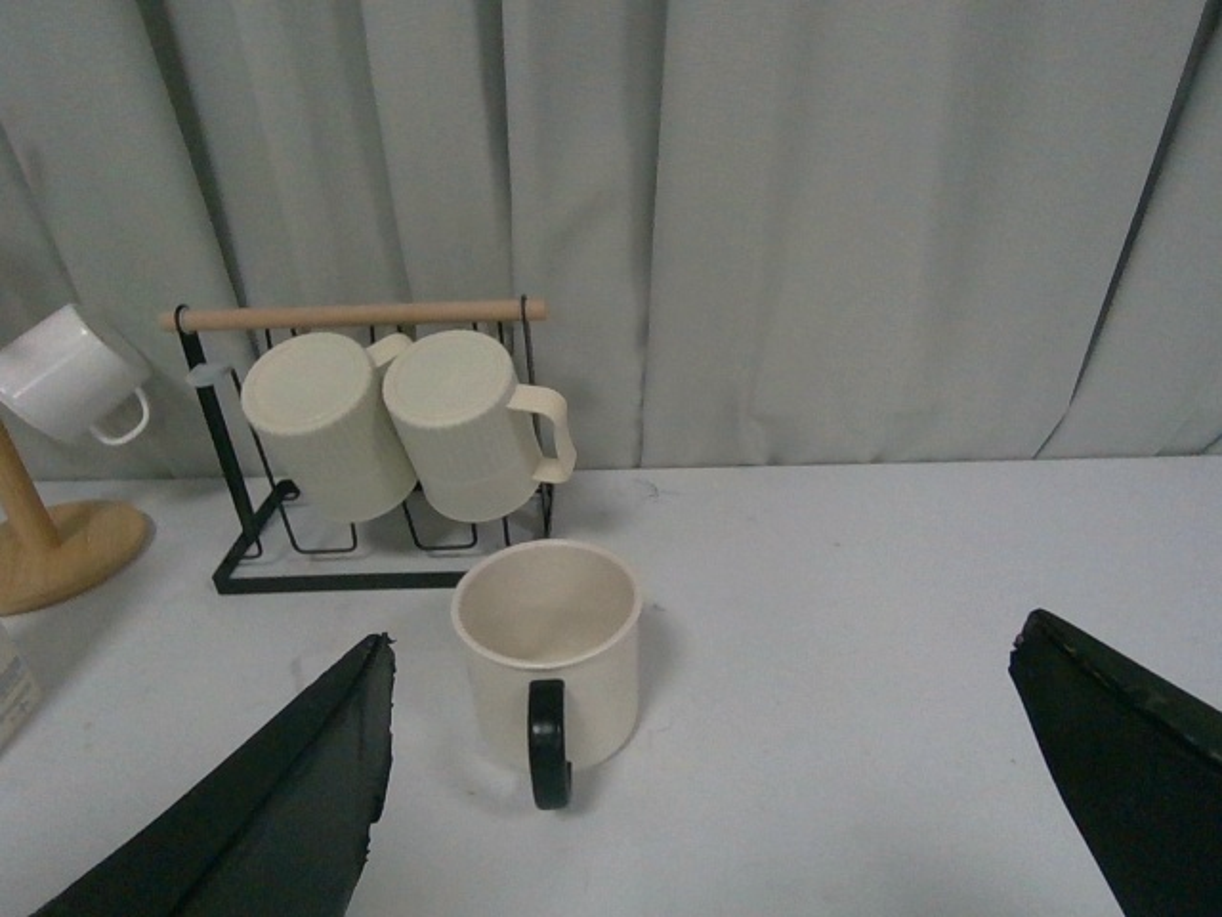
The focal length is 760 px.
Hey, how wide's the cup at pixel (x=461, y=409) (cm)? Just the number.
8.8

